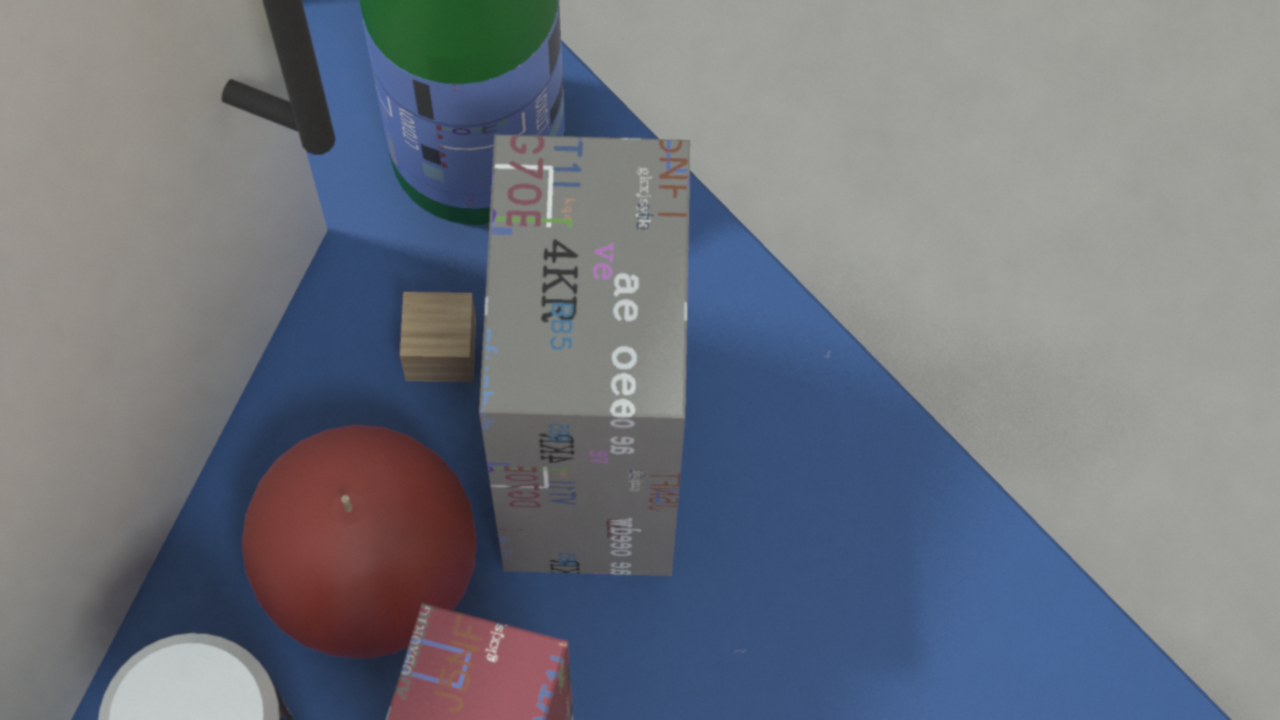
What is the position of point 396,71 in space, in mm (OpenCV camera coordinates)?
(-83, -98, 785)

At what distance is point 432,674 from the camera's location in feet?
2.055

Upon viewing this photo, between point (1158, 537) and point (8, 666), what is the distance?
1011 mm

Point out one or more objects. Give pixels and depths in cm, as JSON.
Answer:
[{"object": "block", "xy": [438, 336], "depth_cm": 83.9}]

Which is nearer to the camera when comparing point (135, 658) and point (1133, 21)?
point (135, 658)

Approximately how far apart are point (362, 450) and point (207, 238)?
8.8cm

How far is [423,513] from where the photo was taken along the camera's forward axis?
770mm

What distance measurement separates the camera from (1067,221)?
166.2cm

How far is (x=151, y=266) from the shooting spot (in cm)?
71.4

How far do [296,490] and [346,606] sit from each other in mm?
42

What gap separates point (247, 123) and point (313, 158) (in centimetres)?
14.5

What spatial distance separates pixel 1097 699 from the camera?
0.818 m

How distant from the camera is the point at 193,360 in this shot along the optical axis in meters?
0.787

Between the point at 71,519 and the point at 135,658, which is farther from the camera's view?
the point at 71,519

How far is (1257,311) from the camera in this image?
1.637 metres

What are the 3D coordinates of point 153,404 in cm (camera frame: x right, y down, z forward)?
(-16.1, 1.5, 76.5)

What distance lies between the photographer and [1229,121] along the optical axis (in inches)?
66.65

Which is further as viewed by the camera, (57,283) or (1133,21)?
(1133,21)
